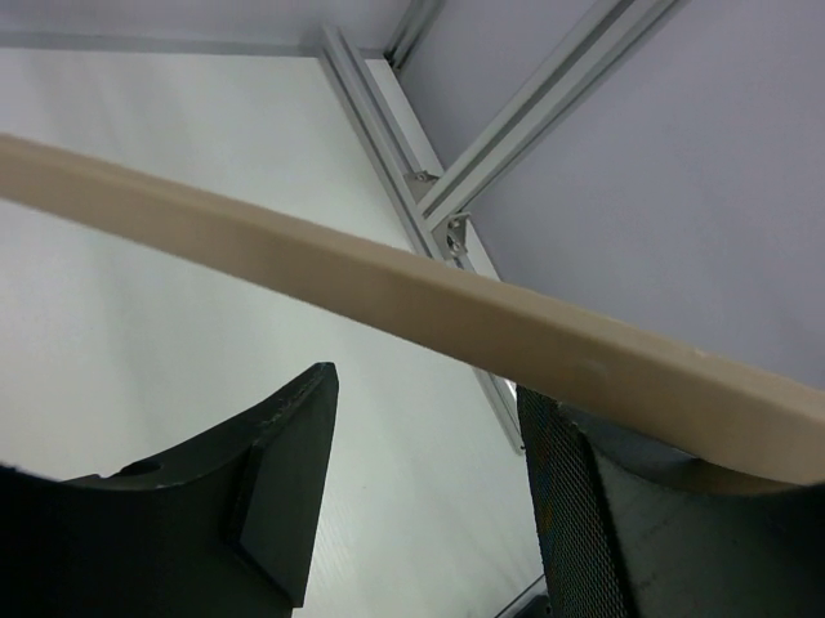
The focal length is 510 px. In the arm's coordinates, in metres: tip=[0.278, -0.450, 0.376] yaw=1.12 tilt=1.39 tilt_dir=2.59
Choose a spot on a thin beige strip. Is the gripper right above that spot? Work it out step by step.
Thin beige strip: at (735, 415)
Where the gripper would land: (217, 503)
Offset right in the image ≈ 0.009 m
Offset up in the image ≈ -0.032 m (measured parallel to the ground, though from here the point appears above the landing spot)
Image right, in the arm's axes = (cos(yaw), sin(yaw)) = (cos(1.12), sin(1.12)) = (0.436, 0.900)
Image up, in the arm's axes = (-sin(yaw), cos(yaw)) = (-0.900, 0.436)
Move = offset right · image right + offset up · image up = 0.009 · (0.436, 0.900) + (-0.032) · (-0.900, 0.436) = (0.033, -0.006) m
New position = tip + move = (0.278, -0.450) + (0.033, -0.006) = (0.311, -0.456) m
Length of the move = √(0.033² + (-0.006)²) = 0.034 m
Lined up (within 0.02 m)? 0.034 ≥ 0.02, so no
